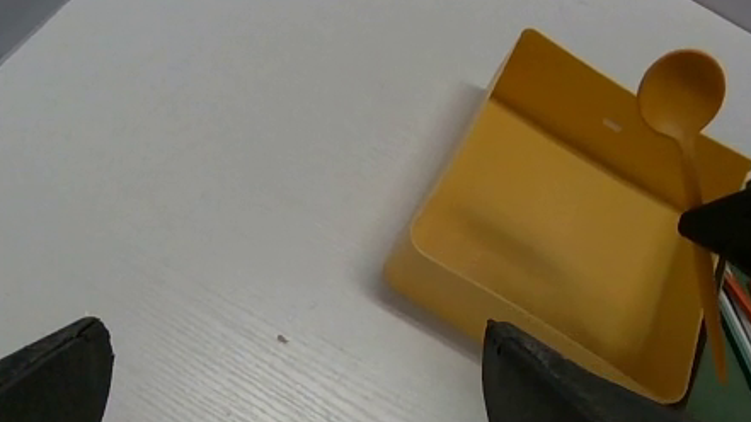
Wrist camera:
<question>how much distance between gripper fingers and the yellow tray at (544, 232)
[A] 14 inches
[B] 29 inches
[C] 20 inches</question>
<answer>A</answer>
